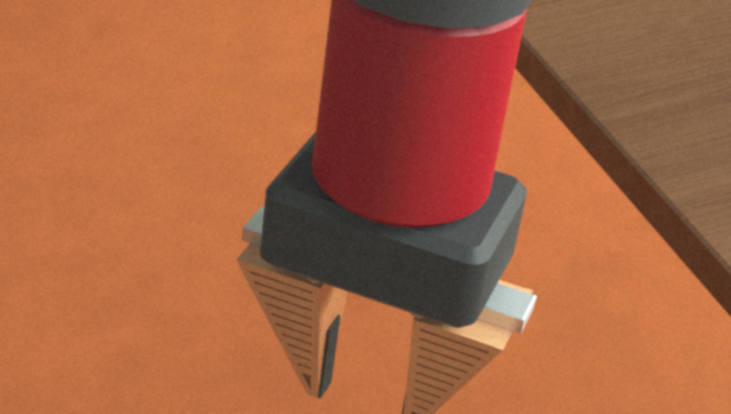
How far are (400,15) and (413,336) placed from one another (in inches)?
4.48

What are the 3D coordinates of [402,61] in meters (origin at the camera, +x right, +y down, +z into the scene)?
(0.010, -0.039, 0.396)

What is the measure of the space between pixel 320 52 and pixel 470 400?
725 millimetres

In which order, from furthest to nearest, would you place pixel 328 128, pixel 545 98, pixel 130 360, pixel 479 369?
1. pixel 130 360
2. pixel 545 98
3. pixel 479 369
4. pixel 328 128

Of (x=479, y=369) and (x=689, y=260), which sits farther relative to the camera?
(x=689, y=260)

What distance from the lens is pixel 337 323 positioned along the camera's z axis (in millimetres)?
489

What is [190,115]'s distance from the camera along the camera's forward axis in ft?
6.890

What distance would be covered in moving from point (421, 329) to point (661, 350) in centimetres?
136.3

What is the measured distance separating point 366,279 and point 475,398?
128.3 centimetres

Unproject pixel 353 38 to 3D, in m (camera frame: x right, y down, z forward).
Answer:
(-0.003, -0.046, 0.402)

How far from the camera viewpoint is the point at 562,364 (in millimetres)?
1747

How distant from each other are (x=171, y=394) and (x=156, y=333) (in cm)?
10.2

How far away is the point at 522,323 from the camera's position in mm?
450

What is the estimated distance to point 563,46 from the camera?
0.936 m

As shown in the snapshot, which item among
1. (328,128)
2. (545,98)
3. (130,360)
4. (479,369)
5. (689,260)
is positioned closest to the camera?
(328,128)

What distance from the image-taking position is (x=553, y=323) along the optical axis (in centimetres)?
180.0

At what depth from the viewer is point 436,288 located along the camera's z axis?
0.432 metres

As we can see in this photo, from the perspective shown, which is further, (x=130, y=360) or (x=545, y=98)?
(x=130, y=360)

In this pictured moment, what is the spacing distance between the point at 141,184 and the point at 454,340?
1565 millimetres

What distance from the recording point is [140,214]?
193.2 cm

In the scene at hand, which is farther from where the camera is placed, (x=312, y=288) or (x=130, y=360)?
(x=130, y=360)

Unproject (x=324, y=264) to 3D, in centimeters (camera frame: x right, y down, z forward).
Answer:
(-1.2, 1.7, 44.3)

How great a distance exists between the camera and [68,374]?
1711 millimetres
